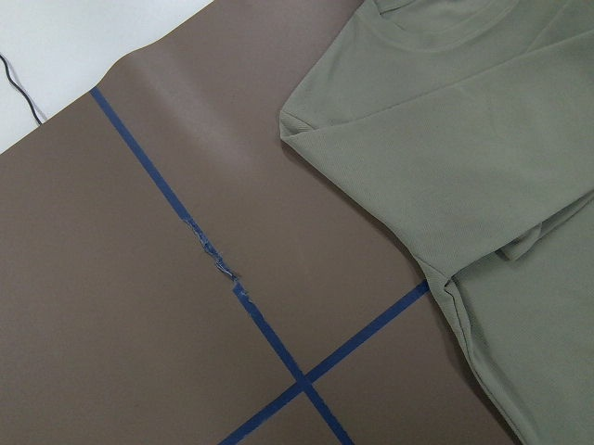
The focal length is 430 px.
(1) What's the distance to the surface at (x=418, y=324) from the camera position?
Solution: 408 mm
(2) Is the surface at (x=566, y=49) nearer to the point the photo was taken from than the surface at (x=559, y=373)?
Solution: No
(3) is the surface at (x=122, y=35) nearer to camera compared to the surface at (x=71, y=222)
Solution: No
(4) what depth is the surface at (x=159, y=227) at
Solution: 452 mm
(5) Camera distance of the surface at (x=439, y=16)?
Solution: 476 mm
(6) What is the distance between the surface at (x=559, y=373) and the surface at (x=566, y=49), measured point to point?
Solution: 328 mm
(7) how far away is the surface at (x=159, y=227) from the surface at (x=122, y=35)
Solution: 352 mm
